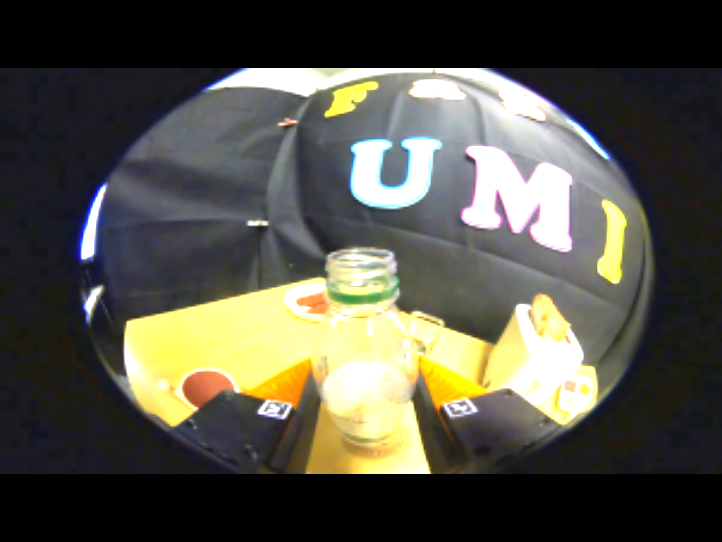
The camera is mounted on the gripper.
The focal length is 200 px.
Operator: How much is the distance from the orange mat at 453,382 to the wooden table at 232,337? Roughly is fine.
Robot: 430 mm
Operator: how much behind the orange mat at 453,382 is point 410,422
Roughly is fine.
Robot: 91 mm
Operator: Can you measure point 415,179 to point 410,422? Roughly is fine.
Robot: 644 mm
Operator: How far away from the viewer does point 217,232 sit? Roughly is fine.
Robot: 830 mm
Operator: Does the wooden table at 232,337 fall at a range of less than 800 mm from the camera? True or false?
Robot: true
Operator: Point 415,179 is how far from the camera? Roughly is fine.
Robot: 508 mm
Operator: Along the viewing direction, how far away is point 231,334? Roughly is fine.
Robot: 345 mm
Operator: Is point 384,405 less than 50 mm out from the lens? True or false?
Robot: false
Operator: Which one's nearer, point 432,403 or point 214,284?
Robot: point 432,403
